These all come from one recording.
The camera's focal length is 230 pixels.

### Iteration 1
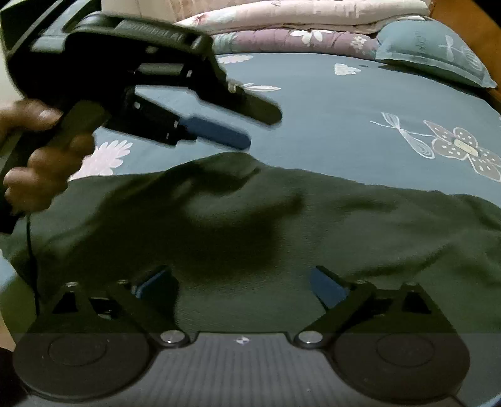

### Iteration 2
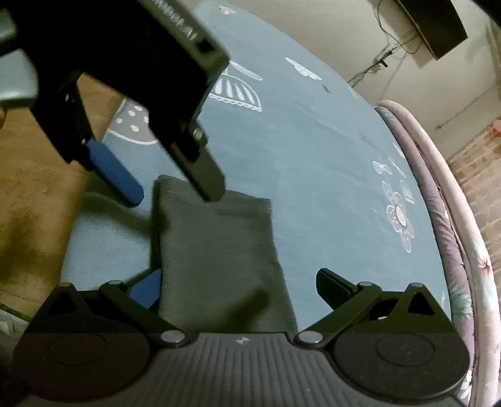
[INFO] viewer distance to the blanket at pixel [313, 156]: 32.1 centimeters
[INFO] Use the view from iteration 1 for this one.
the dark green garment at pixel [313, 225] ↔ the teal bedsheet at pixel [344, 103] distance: 26.9 centimeters
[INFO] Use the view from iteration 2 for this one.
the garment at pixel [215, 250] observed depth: 17.2 centimeters
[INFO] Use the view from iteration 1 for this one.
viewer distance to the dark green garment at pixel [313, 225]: 16.0 centimeters
